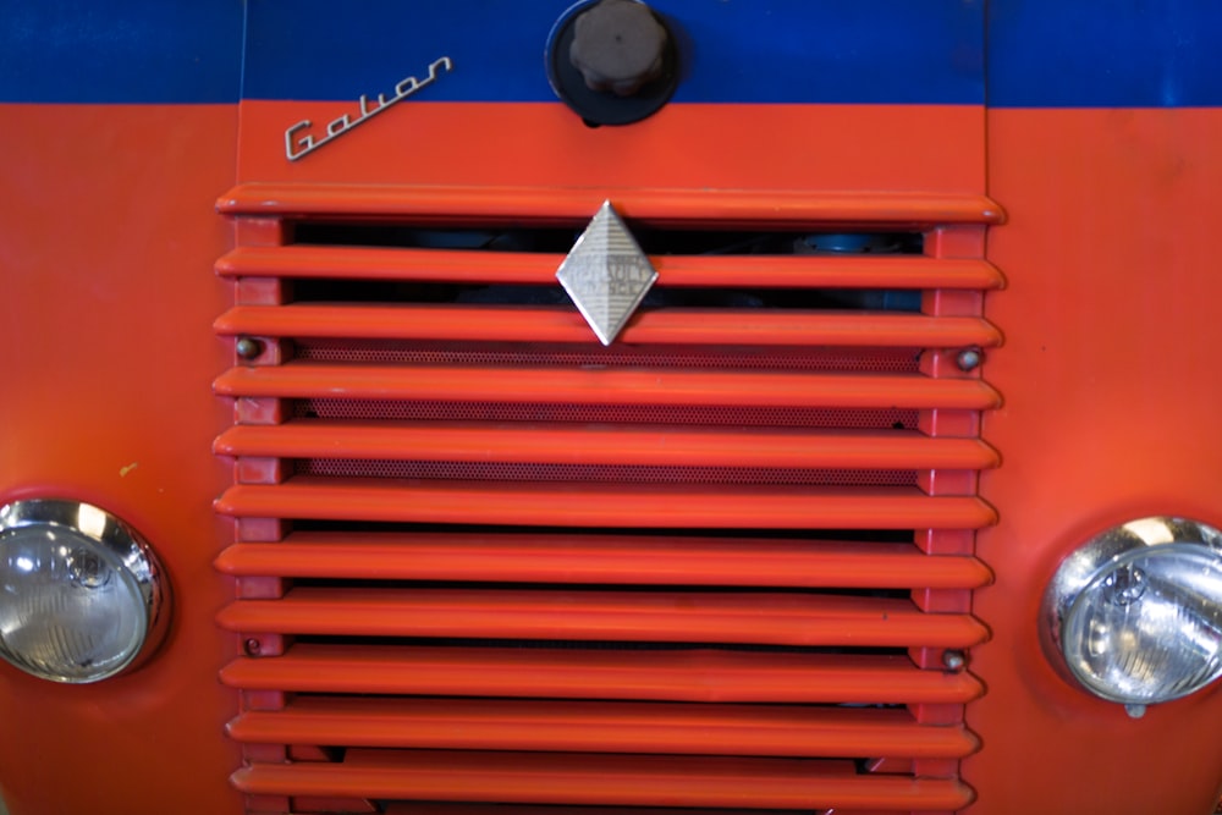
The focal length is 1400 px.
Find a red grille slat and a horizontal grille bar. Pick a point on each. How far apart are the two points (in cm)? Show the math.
Red grille slat: pixel (605, 386), depth ≈ 125.9 cm
Horizontal grille bar: pixel (642, 323), depth ≈ 125.6 cm
Difference across the image ≈ 6.6 cm
Depth difference = 125.9 − 125.6 = 0.3 cm
Total distance = √(difference across the image² + depth difference²) = √(6.6² + 0.3²) = 6.6 cm
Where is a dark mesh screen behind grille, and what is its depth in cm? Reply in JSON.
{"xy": [606, 354], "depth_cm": 129.4}
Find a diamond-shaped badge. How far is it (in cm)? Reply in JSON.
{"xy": [606, 274], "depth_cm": 123.7}
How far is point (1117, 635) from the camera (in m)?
1.242
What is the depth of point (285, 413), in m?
1.293
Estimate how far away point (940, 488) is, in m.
1.290
